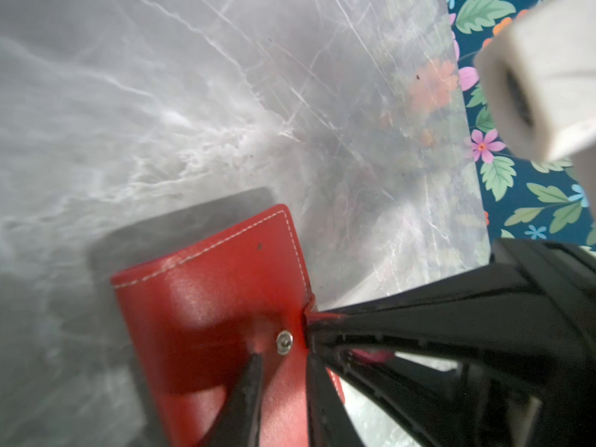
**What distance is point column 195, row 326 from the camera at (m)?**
0.080 metres or so.

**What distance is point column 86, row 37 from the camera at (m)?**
0.079 metres or so.

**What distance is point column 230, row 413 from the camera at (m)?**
0.064 metres or so.

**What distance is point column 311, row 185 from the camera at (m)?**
0.147 metres or so.

